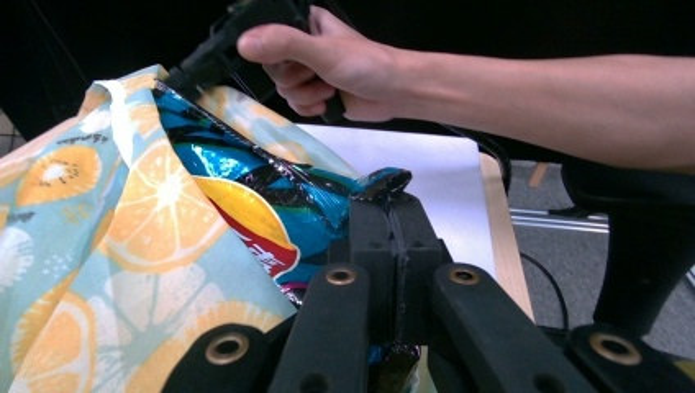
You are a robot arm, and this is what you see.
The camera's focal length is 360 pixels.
Q: The spot at pixel <335, 66> is how far from the camera? (Unit: inches)
A: It's 9.4 inches away.
Q: Camera distance of the spot at pixel <661, 140>? (Unit: inches)
A: Roughly 10.1 inches from the viewpoint.
Q: Tell me if the spot at pixel <495, 67> is beyond 6 inches from the camera.
A: yes
Q: How far away from the viewer does the spot at pixel <466, 225> sit? (Unit: inches)
A: Close to 12.6 inches.
